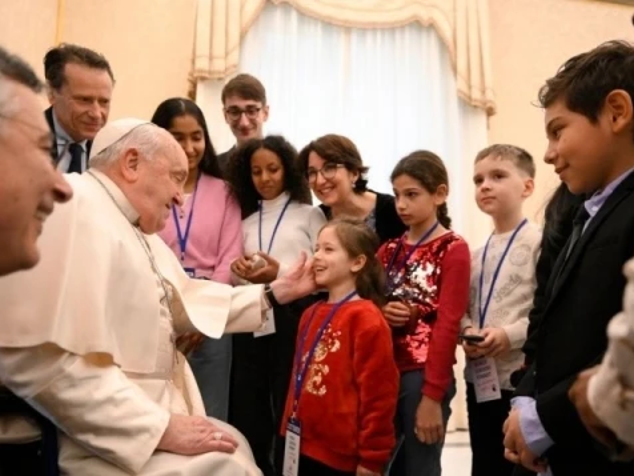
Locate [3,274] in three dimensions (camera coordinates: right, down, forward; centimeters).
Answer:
(-55, 6, 131)

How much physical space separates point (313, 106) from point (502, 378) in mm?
3896

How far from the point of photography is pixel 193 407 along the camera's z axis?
2.33 metres

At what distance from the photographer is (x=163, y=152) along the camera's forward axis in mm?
2259

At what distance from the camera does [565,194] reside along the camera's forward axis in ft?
7.55

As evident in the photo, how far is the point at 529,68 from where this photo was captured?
6.75 meters

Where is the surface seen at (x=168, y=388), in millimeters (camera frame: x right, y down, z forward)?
(-446, 452, 2218)

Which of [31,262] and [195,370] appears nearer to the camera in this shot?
[31,262]

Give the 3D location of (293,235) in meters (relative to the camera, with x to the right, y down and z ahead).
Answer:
(-0.10, -0.01, 3.26)

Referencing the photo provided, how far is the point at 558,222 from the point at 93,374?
1424 mm

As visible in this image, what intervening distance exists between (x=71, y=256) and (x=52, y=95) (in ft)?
4.54

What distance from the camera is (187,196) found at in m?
3.25

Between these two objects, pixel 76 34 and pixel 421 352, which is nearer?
pixel 421 352

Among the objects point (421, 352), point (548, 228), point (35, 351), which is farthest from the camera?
point (421, 352)

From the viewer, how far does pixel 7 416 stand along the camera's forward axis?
177 cm

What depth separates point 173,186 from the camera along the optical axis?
2298mm

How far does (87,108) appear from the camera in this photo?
3059 mm

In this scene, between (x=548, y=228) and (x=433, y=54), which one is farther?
(x=433, y=54)

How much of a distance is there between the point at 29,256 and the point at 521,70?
241 inches

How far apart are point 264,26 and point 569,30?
9.59 ft

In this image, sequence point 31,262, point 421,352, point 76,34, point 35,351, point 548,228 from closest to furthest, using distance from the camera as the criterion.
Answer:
1. point 31,262
2. point 35,351
3. point 548,228
4. point 421,352
5. point 76,34

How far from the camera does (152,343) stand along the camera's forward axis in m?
2.09

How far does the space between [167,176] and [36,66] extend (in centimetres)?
338
